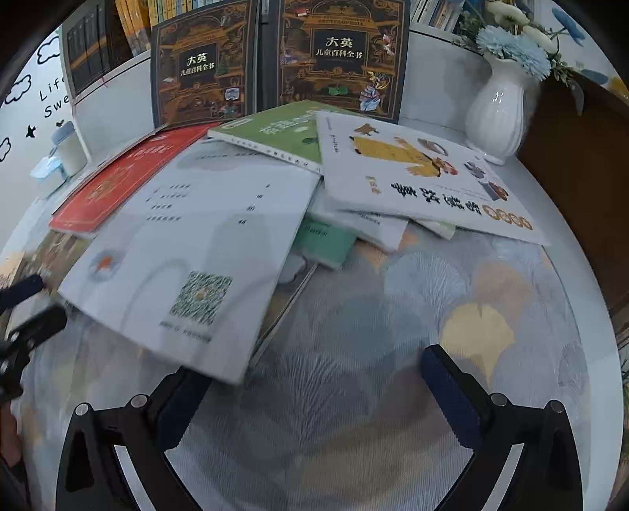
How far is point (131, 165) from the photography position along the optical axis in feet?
0.699

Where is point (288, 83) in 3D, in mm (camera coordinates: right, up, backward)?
(-43, 290, -271)

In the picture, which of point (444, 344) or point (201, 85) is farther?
point (201, 85)

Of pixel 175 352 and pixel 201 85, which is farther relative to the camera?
pixel 201 85

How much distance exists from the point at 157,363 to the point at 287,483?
0.091m

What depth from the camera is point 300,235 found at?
0.144 meters

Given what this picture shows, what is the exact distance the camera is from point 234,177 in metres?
0.164

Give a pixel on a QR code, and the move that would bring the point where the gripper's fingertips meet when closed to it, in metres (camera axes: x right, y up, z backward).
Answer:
(202, 297), offset (-0.055, 0.028, 0.025)

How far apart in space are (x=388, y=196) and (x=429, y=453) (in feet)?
0.485

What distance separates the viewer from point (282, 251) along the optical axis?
4.70 inches

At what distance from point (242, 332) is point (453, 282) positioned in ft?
0.409

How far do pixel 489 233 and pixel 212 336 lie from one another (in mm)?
195

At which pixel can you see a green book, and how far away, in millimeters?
[283,130], 195 millimeters

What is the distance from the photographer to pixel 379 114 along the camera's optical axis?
0.981ft

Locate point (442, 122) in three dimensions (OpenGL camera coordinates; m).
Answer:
(0.231, 0.288, -0.334)

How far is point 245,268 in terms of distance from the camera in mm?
113

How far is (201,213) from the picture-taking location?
14.1cm

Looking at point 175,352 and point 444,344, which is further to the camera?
point 444,344

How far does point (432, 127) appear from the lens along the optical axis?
326 mm
